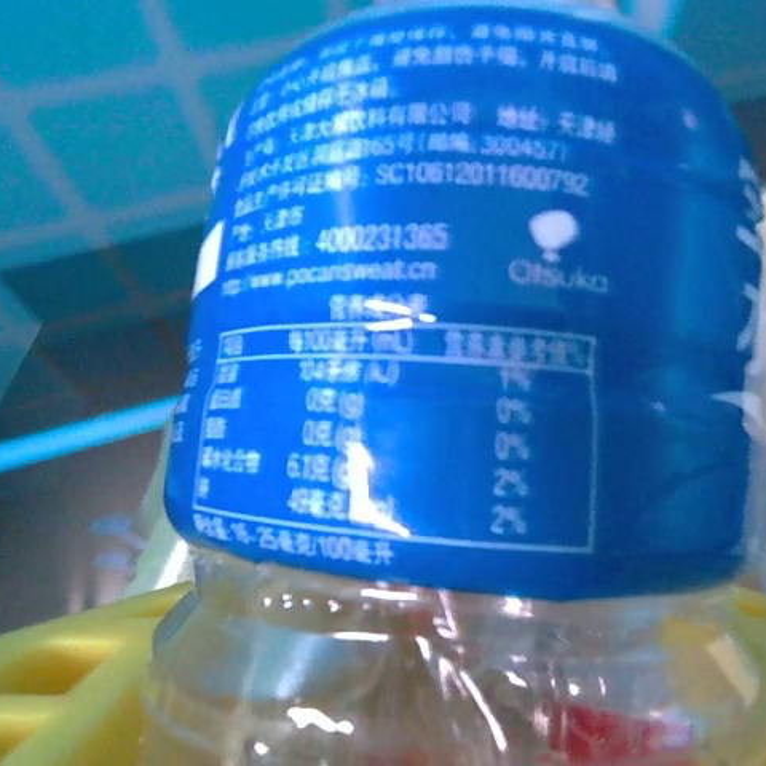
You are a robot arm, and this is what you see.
You point straight at the bottle located at (468,414) after moving 0.0 in right and 1.7 in up.
